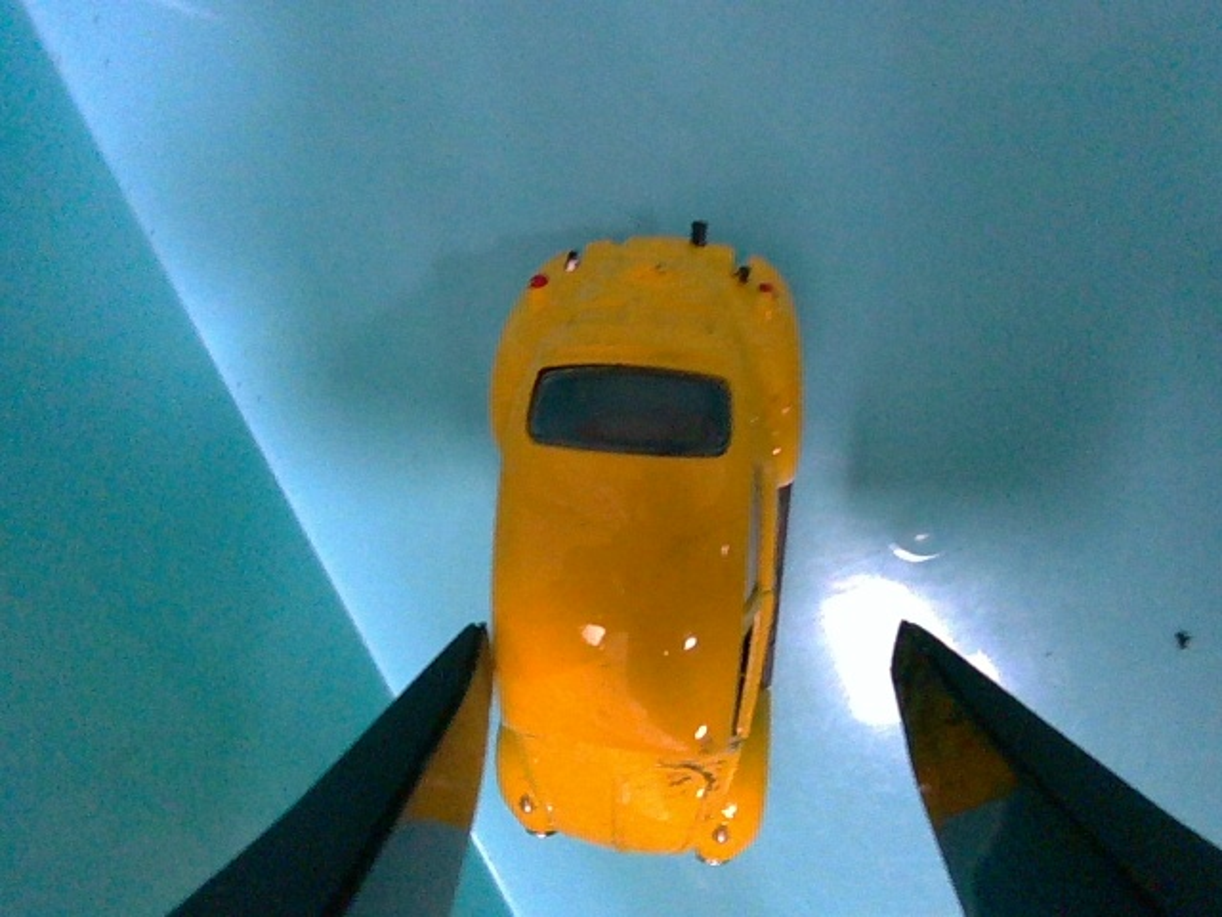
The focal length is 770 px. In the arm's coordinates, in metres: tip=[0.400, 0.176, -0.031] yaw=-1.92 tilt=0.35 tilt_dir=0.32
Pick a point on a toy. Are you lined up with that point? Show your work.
Toy: at (640, 575)
Going straight down, the gripper lands at: (677, 630)
Error right in the picture ≈ -0.003 m
Error up in the picture ≈ 0.012 m
Picture right, in the arm's axes = (cos(yaw), sin(yaw)) = (cos(-1.92), sin(-1.92)) = (-0.342, -0.940)
Picture up, in the arm's axes = (-sin(yaw), cos(yaw)) = (0.940, -0.342)
Move = error right * picture right + error up * picture up = -0.003 * (-0.342, -0.940) + 0.012 * (0.940, -0.342) = (0.012, -0.001) m
Goal = tip + move = (0.400, 0.176) + (0.012, -0.001) = (0.412, 0.175) m
Length of the move = sqrt(0.012^2 + (-0.001)^2) = 0.012 m
Lined up (within 0.02 m)? 0.012 < 0.02, so yes
